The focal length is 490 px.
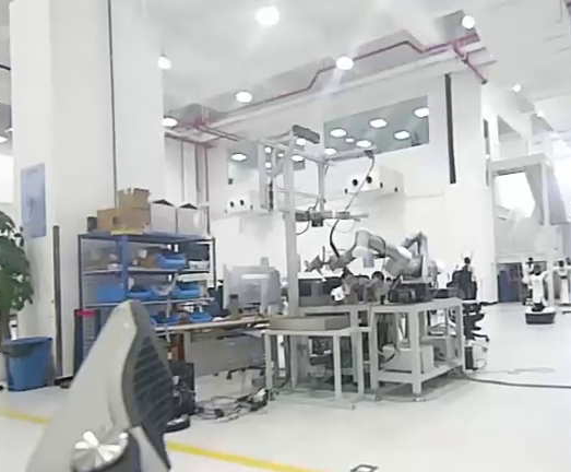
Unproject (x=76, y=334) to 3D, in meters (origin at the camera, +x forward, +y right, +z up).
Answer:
(4.734, -1.769, -0.908)

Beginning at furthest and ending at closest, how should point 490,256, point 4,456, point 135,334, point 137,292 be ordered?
point 490,256, point 137,292, point 4,456, point 135,334

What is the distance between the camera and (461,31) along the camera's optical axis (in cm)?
607.0

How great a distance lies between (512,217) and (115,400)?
24.123 feet

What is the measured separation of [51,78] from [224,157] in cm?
284.4

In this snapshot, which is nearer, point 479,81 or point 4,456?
point 4,456

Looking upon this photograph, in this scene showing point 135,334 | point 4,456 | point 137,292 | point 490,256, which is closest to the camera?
point 135,334

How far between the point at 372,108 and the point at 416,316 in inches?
161.27

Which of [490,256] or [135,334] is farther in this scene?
[490,256]

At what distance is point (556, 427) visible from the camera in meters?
2.85

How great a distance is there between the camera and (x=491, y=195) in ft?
21.86

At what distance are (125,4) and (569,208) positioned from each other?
6007mm

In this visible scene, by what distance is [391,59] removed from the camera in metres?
6.85

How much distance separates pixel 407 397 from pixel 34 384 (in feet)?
11.25

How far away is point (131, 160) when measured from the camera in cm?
515.0

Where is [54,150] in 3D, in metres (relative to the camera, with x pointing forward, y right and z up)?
(4.765, -1.903, 0.707)

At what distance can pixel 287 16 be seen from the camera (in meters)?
6.14

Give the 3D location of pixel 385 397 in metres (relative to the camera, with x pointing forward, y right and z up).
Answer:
(3.971, 0.880, -1.380)

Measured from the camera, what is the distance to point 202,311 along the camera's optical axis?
4.82 metres

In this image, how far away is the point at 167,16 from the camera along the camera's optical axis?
20.797ft

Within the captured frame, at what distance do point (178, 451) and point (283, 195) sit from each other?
258.3 cm

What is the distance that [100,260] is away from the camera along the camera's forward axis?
15.802 feet
